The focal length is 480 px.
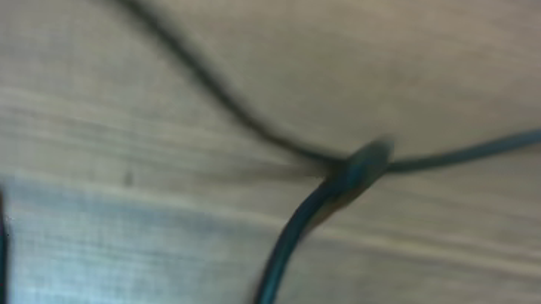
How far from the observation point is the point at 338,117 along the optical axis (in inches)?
7.54

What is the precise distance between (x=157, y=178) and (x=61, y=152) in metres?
0.032

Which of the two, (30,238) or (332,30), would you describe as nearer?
(30,238)

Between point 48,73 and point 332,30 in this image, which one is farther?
point 332,30

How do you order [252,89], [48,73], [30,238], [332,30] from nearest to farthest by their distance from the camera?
[30,238], [48,73], [252,89], [332,30]

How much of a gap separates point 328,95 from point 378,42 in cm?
4.3

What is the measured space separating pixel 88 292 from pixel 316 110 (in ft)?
0.349

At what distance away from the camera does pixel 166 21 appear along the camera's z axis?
19.0cm

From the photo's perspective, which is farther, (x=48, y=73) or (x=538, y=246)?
(x=538, y=246)

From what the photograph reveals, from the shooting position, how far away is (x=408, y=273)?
0.166 m

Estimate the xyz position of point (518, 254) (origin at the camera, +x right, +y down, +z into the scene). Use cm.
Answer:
(9.4, 3.9, 18.5)

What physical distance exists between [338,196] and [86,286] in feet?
0.295

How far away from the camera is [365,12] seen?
0.742 feet

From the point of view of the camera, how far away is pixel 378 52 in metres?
0.216

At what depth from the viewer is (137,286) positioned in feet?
0.450

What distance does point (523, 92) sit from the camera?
23.2 cm

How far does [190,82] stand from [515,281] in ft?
0.462

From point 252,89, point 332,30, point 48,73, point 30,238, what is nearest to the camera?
point 30,238

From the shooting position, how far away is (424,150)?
0.196m

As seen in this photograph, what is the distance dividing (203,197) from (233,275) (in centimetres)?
2.7

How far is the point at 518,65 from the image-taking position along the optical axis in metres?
0.241

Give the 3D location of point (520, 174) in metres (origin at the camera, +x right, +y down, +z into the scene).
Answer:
(0.105, 0.010, 0.206)

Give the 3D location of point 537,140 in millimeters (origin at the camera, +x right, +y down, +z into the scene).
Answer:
(118, -5, 219)
